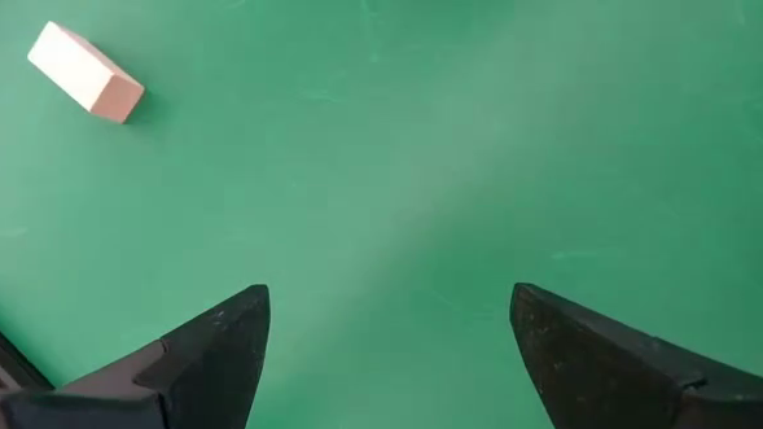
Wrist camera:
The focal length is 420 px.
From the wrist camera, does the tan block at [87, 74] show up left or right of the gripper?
left

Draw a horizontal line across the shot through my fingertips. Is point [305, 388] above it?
no

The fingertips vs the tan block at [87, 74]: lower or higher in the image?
lower

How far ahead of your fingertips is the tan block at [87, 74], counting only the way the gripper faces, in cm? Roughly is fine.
~17 centimeters

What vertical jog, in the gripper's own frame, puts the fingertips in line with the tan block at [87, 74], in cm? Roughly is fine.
up: 6 centimeters

